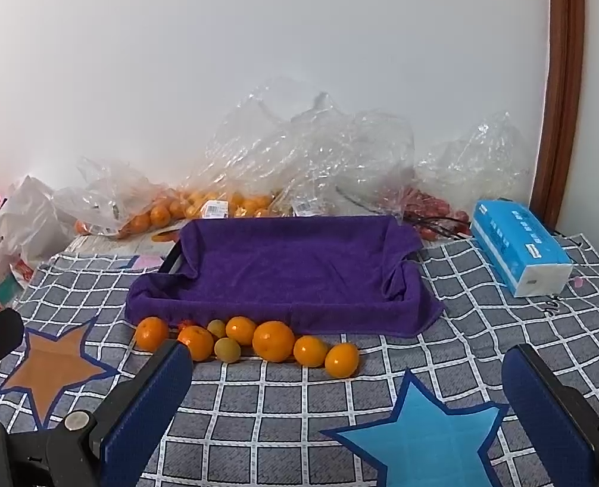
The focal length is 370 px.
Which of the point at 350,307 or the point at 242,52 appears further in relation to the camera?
the point at 242,52

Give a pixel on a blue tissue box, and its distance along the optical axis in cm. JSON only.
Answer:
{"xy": [521, 247], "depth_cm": 39.1}

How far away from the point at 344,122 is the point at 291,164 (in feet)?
0.42

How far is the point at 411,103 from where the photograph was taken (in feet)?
2.00

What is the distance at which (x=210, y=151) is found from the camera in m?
0.61

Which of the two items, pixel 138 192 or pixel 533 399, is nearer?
pixel 533 399

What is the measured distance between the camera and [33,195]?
616 mm

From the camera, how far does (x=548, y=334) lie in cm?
33.5

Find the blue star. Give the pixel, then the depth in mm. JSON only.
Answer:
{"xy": [426, 448], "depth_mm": 258}

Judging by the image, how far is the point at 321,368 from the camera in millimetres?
355

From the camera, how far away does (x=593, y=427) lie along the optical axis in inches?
2.12

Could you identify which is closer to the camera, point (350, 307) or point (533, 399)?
point (533, 399)

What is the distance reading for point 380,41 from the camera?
55.7cm

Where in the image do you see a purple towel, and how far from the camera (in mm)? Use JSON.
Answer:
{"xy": [292, 268], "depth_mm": 501}

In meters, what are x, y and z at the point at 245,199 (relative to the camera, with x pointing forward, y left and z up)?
(0.629, 0.094, 0.075)

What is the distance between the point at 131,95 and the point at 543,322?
777 mm

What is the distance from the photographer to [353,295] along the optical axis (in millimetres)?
441

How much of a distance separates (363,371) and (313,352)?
5.3 centimetres

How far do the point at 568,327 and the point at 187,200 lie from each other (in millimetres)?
635

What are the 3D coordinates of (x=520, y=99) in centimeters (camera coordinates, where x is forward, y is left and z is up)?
(57.7, -42.1, 28.2)
